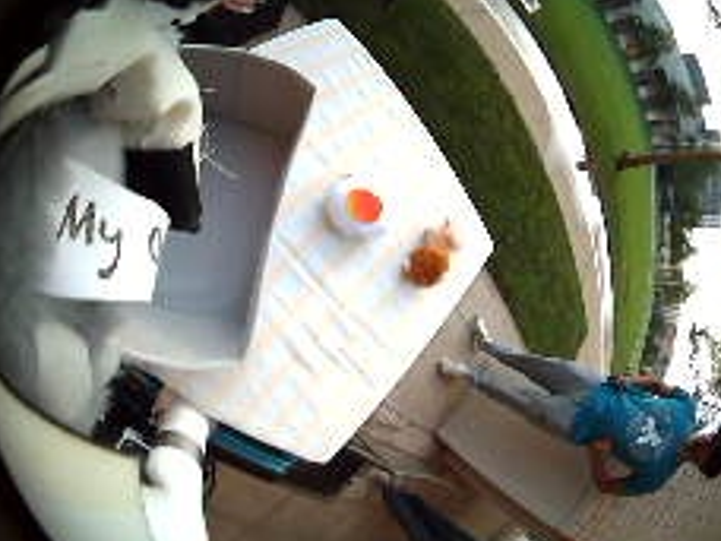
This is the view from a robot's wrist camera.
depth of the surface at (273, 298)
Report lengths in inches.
About 15.8 inches.
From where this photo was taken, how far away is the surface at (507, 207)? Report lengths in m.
Roughly 1.629 metres from the viewpoint.
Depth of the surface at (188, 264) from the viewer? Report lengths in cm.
Its depth is about 33.3 centimetres.
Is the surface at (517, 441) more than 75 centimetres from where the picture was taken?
Yep.
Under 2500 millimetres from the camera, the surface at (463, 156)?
Yep.
